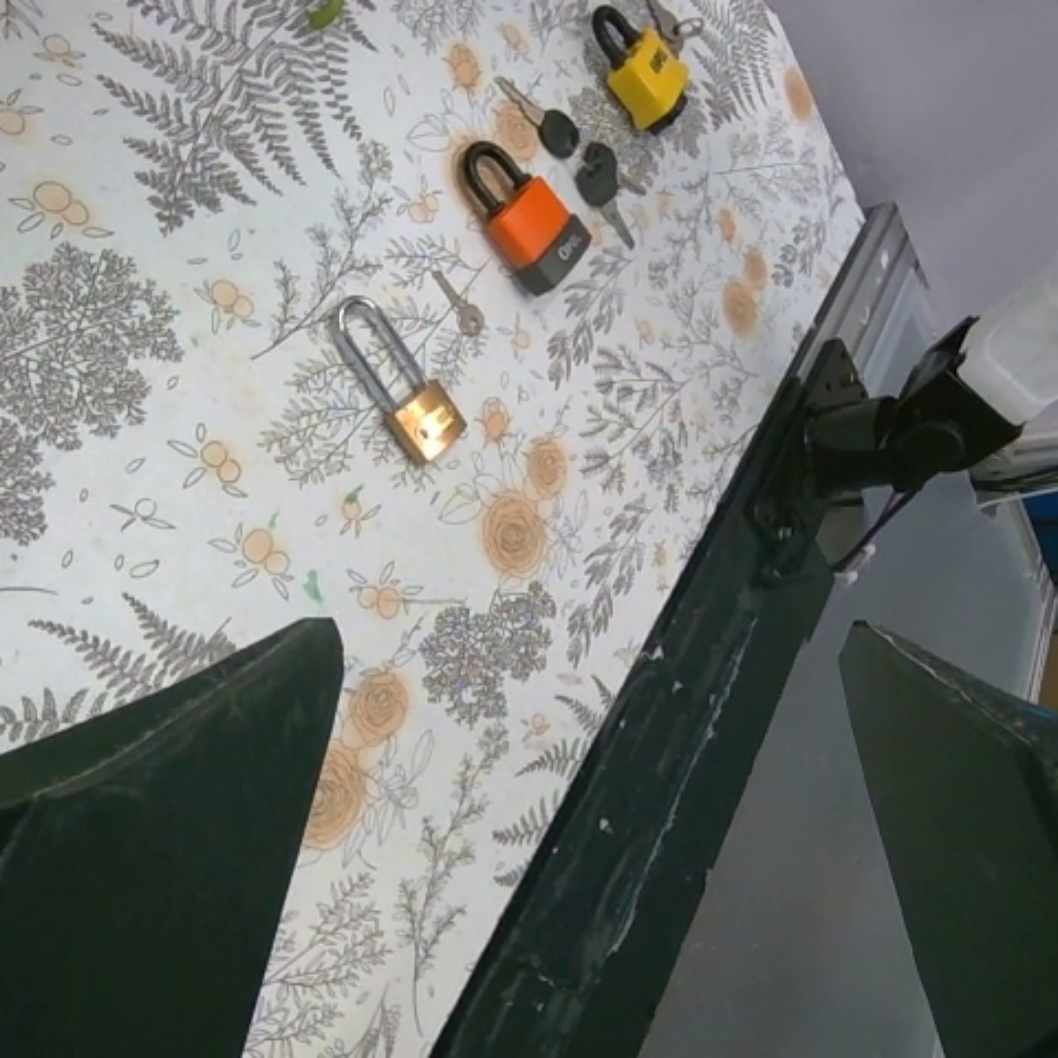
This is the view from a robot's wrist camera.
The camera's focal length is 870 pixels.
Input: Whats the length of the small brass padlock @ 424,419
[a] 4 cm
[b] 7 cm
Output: [b] 7 cm
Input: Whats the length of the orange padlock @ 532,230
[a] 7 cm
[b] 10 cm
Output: [a] 7 cm
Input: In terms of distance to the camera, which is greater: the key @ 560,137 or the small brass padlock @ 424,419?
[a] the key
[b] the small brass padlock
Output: [a] the key
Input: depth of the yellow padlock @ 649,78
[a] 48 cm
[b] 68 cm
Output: [a] 48 cm
